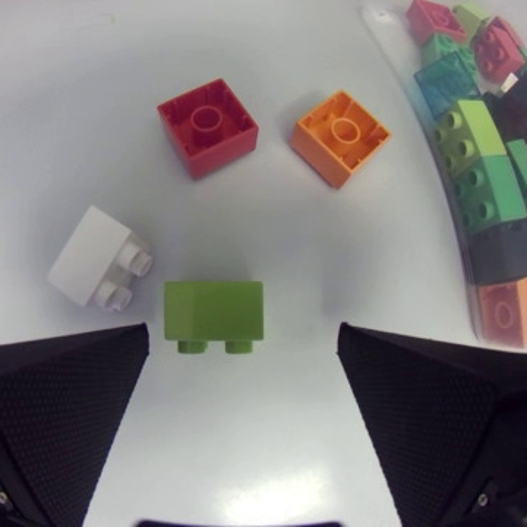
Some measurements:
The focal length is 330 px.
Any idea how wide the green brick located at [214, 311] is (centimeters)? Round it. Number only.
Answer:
2
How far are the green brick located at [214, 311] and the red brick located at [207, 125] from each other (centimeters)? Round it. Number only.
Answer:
8
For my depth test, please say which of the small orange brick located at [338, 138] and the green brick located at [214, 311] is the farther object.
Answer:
small orange brick
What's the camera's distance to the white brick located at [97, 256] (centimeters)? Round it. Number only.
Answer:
11
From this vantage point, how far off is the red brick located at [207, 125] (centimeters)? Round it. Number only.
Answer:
14
